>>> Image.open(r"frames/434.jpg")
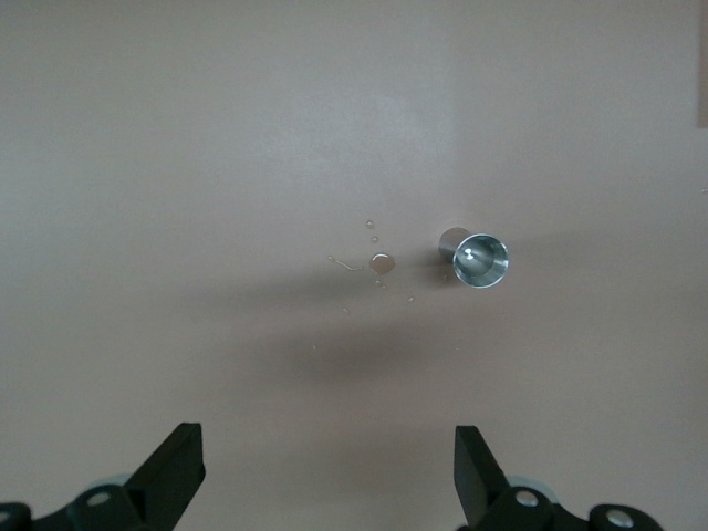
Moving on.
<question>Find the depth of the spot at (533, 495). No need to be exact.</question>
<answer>11 centimeters</answer>
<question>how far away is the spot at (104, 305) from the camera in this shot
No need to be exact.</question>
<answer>48 centimeters</answer>
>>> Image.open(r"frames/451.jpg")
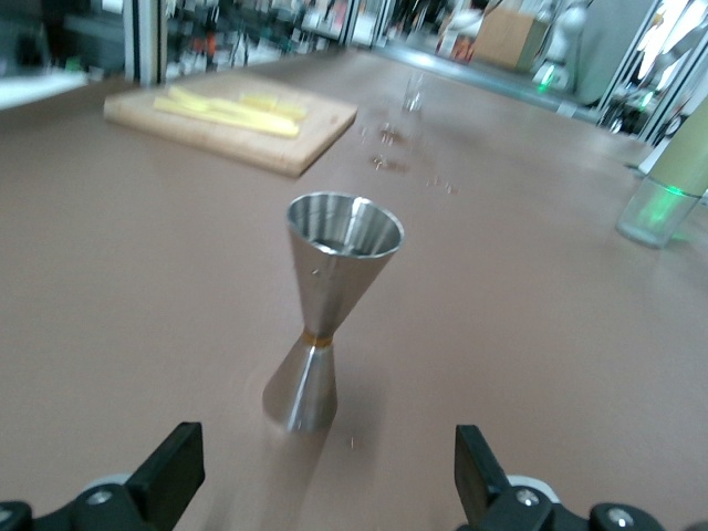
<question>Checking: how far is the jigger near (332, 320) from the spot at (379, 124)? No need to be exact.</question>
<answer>66 centimeters</answer>
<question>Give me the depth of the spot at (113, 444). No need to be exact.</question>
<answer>19 centimeters</answer>
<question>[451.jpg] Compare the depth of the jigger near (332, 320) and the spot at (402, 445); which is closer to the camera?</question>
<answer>the jigger near (332, 320)</answer>
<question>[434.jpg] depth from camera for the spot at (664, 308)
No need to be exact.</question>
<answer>50 centimeters</answer>
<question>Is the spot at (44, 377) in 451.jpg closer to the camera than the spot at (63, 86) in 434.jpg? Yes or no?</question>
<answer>yes</answer>
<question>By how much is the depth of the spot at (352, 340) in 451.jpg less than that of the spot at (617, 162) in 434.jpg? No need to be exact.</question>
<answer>18 centimeters</answer>
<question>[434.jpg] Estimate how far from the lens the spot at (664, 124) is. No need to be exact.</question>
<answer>46 centimeters</answer>
